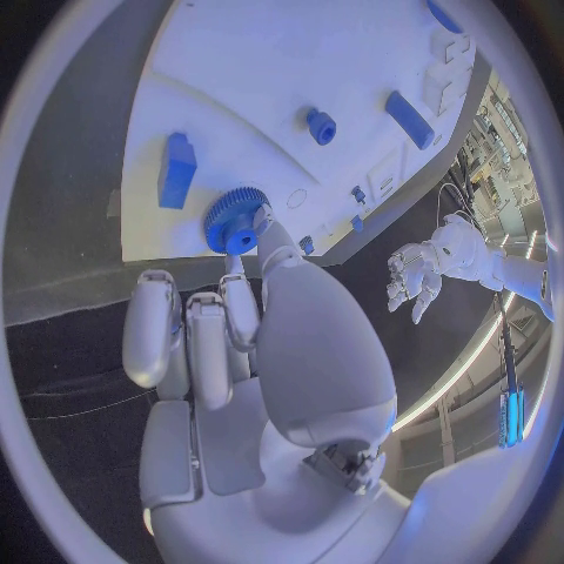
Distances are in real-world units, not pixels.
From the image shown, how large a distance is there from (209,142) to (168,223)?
5.7 centimetres

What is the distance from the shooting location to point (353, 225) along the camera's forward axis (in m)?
0.285

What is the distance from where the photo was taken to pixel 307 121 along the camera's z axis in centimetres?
6.9

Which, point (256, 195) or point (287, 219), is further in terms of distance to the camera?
point (287, 219)

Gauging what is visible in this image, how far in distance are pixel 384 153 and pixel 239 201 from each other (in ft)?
0.596

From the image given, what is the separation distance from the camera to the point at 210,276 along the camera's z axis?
20.7cm

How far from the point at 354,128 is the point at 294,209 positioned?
9.2 centimetres

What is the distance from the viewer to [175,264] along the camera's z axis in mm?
144

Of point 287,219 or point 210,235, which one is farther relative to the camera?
point 287,219

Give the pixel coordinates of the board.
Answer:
(235, 71)

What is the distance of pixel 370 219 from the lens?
35.1cm

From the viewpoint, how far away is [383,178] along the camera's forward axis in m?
0.178

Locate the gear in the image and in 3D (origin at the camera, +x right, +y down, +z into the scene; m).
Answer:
(232, 225), at (-0.033, -0.034, 0.113)

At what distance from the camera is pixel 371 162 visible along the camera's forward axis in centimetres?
15.1

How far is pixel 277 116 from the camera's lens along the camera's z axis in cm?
6.4

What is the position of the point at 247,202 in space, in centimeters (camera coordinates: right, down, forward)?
(-2.1, -4.6, 10.9)

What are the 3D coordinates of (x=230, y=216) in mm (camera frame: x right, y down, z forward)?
(-34, -39, 111)

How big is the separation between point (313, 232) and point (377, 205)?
18.1cm

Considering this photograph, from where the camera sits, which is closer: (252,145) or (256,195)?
(252,145)
